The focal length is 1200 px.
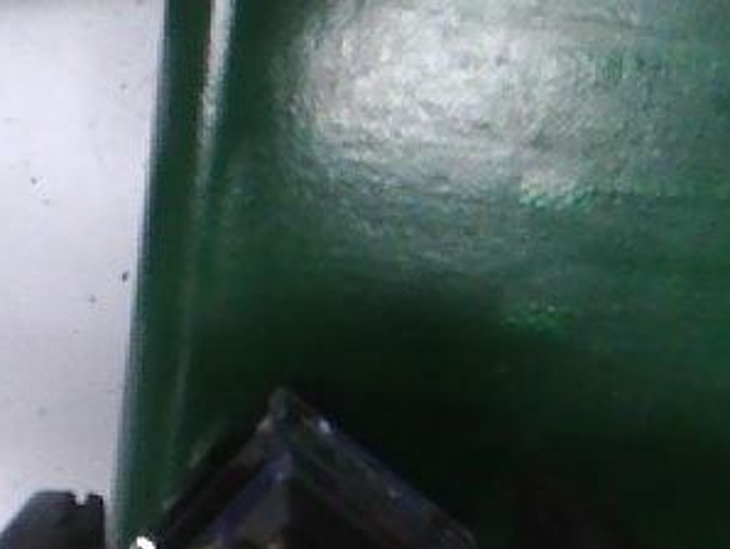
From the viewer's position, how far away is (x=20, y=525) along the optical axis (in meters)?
0.112

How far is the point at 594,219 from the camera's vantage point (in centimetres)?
14.6

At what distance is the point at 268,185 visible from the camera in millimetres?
142

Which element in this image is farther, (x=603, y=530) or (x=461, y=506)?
(x=461, y=506)

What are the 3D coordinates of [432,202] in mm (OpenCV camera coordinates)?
(8, -9, 143)

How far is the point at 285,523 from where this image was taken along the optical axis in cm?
10.9

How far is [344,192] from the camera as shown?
14.2 centimetres

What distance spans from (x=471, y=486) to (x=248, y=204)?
45 millimetres

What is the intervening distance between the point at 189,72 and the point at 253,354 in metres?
0.035

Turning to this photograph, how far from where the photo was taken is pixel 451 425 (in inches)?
5.89

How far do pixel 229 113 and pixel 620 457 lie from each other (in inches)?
2.55

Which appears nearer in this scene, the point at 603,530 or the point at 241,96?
the point at 603,530

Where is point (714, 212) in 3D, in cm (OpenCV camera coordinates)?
(4.2, -0.7, 14.6)

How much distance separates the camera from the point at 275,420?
13.1 centimetres

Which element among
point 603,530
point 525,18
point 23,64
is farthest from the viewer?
point 23,64

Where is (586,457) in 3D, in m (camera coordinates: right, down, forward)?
(0.028, 0.023, 0.152)

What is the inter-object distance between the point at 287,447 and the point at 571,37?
5.8cm

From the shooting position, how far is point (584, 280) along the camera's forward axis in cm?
14.7

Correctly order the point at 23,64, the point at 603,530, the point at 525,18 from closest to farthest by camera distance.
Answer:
the point at 603,530
the point at 525,18
the point at 23,64

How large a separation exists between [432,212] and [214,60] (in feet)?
0.102

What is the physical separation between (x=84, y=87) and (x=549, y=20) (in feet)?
0.312

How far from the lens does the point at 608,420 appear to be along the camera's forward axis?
151mm

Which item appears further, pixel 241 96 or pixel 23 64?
pixel 23 64
